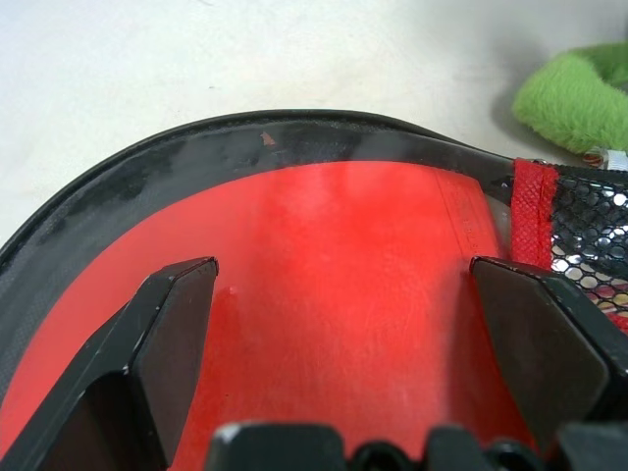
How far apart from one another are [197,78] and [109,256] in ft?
0.350

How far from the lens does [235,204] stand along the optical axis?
0.410 feet

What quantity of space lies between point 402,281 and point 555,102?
0.089 meters

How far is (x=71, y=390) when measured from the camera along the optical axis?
5.6 centimetres

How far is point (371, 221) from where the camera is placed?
0.117 meters

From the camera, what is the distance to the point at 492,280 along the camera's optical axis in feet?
0.308

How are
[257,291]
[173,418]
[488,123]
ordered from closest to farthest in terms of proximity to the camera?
1. [173,418]
2. [257,291]
3. [488,123]

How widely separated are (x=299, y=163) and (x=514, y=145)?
0.275 feet

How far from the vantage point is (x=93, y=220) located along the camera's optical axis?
0.120 meters

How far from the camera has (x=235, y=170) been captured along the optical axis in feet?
0.434

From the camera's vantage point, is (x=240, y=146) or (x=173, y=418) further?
(x=240, y=146)

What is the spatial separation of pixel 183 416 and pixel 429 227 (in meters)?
0.082

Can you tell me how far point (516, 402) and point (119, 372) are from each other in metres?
0.077

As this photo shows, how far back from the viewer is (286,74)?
0.608 ft

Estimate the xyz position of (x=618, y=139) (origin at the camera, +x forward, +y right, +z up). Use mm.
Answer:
(126, 103, 33)

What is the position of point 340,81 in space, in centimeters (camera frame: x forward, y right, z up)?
(18.1, 1.3, 7.4)

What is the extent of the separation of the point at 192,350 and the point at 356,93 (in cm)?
13.7

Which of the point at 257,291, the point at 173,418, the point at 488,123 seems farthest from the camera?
the point at 488,123

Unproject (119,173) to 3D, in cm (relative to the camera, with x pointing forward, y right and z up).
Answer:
(12.9, -6.5, 2.2)

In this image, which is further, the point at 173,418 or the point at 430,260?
the point at 430,260

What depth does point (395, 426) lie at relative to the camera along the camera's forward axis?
88 mm

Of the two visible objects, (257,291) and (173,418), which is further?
(257,291)

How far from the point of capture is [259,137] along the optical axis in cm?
13.5
